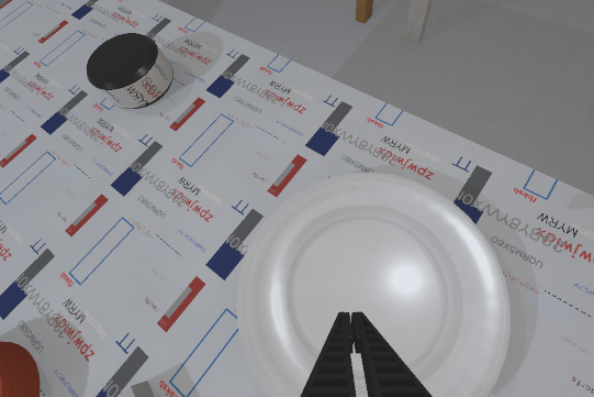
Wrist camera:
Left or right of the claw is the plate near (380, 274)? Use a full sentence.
To grasp the plate, the jaws have to slide right.
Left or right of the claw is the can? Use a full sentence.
To grasp the can, the jaws have to slide left.
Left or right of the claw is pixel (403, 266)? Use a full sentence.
To grasp pixel (403, 266), the jaws have to slide right.
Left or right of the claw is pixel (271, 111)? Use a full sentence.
To grasp pixel (271, 111), the jaws have to slide left.
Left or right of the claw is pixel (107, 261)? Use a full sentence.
To grasp pixel (107, 261), the jaws have to slide left.
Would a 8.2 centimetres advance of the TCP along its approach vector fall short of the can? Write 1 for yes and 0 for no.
1
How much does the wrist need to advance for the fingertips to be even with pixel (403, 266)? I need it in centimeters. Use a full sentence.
In the gripper's forward direction, the gap from the tips to pixel (403, 266) measures 9.0 centimetres.
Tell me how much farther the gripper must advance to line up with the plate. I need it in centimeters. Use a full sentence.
The plate lies ahead of the gripper tips, along the gripper axis, by 8.8 centimetres.
